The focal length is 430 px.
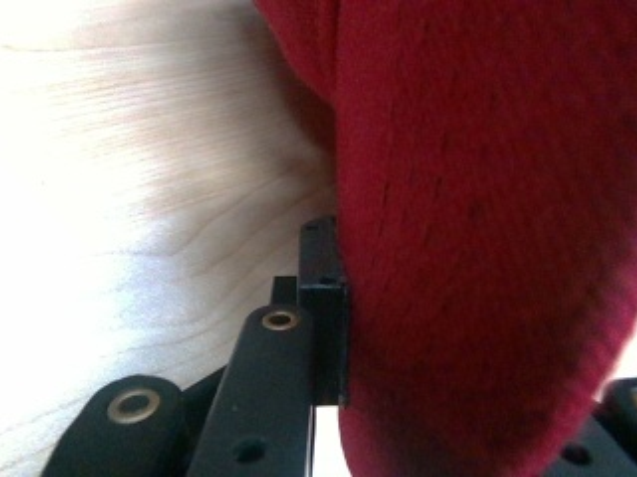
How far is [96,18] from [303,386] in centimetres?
19.6

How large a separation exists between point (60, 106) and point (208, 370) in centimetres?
11.5

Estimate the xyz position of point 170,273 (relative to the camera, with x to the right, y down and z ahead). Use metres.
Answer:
(-0.050, 0.012, 0.145)

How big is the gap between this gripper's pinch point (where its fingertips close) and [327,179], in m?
0.07

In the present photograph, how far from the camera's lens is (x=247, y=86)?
193 millimetres

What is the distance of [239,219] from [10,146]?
0.274 ft

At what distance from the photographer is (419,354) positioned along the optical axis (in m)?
0.07

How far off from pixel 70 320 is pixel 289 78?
0.455 ft

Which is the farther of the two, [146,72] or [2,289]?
[146,72]

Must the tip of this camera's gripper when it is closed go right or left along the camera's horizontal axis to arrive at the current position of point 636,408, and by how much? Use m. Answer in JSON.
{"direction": "right", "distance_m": 0.036}

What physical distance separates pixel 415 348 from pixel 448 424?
0.039 ft

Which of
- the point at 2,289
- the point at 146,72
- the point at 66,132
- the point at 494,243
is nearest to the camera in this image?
the point at 494,243

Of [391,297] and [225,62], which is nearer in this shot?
[391,297]

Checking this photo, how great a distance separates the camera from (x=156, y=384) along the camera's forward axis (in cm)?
6.3

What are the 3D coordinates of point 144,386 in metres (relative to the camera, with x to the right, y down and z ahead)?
(-0.026, 0.022, 0.063)

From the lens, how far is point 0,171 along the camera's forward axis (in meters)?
0.14

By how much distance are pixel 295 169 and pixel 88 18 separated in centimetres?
11.3

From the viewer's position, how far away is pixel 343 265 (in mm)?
90

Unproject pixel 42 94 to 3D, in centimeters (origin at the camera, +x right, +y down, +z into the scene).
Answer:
(-10.5, -5.5, 16.1)

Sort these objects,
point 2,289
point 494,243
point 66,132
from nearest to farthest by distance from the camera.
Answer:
point 494,243, point 2,289, point 66,132

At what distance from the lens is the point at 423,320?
0.218 ft

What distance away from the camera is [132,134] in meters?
0.17

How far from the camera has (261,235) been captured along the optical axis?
16.1 centimetres

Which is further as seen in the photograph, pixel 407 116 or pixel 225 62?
pixel 225 62

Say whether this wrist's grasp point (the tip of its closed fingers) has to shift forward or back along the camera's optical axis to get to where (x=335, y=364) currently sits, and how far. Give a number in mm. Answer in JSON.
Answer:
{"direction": "back", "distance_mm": 27}

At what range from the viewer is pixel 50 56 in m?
0.17

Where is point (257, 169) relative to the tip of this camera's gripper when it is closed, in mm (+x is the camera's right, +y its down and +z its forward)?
(-32, -35, 60)
